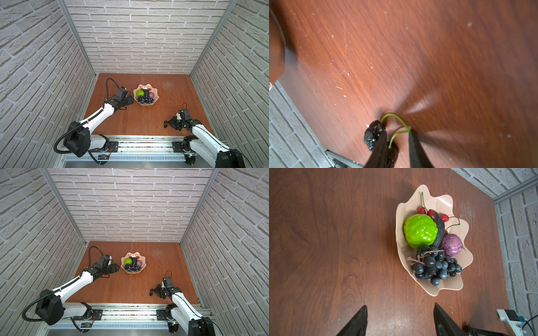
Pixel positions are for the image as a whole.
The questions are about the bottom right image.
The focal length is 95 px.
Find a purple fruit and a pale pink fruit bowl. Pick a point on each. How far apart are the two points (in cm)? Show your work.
Purple fruit: pixel (450, 244), depth ≈ 25.5 cm
Pale pink fruit bowl: pixel (451, 287), depth ≈ 23.6 cm
Difference in the image plane ≈ 10.2 cm
Depth difference = 25.5 - 23.6 = 1.9 cm
Total distance = √(difference in the image plane² + depth difference²) = √(10.2² + 1.9²) = 10.4 cm
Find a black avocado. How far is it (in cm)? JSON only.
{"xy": [440, 230], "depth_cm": 25.6}
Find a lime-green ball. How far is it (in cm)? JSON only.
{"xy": [420, 230], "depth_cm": 20.9}
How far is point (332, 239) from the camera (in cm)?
19.3
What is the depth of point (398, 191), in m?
0.281
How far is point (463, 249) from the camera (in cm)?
30.3
